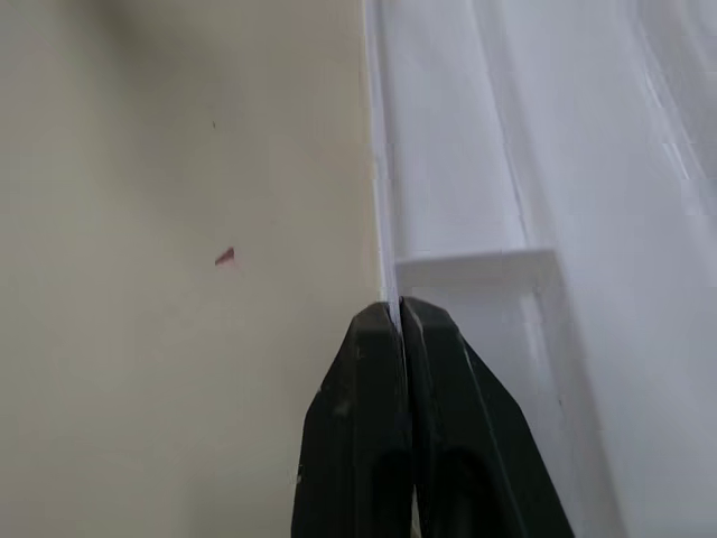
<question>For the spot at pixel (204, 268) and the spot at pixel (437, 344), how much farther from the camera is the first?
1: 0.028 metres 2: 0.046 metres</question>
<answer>2: 0.046 metres</answer>
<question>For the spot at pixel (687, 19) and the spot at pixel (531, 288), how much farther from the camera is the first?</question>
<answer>0.023 metres.</answer>
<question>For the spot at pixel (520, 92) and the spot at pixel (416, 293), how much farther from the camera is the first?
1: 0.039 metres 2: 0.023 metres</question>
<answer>2: 0.023 metres</answer>
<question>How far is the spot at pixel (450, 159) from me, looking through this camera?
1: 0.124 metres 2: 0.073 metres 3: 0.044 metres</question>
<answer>1: 0.124 metres</answer>
